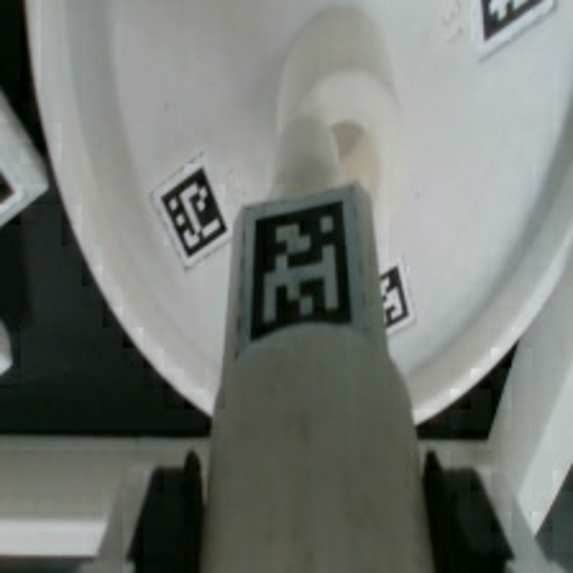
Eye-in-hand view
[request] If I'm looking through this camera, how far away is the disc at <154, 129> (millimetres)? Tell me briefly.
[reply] Maybe 161 millimetres.
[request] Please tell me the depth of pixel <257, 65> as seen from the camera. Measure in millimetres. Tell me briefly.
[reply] Estimated at 152 millimetres.
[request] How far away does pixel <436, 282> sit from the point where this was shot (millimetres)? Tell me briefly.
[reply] Close to 195 millimetres.
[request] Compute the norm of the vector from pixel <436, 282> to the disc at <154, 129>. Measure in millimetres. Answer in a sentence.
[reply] That's roughly 133 millimetres.
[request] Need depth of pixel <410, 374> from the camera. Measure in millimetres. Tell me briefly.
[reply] Somewhere near 220 millimetres.
